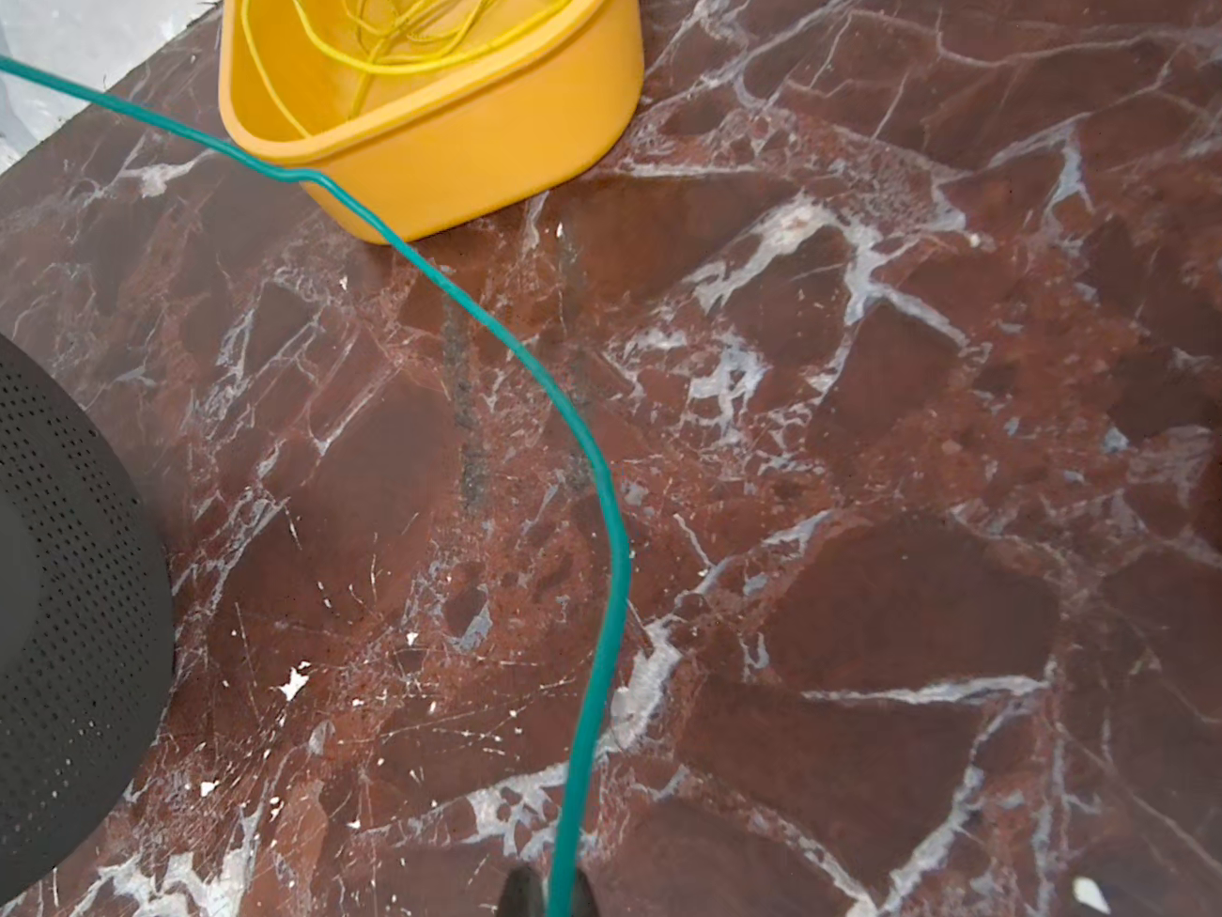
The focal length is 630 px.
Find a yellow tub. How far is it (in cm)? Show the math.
Location: (464, 138)
Endpoints: (219, 101), (637, 101)
Span in pixels = 637 - 219 = 418 px
Real span: about 15.7 cm
Distance from the camera = focal length * real span / span in pixels = 630 * 15.7 / 418 = 23.7 cm
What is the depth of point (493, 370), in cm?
24.8
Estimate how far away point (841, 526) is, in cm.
19.1
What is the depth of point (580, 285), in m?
0.245
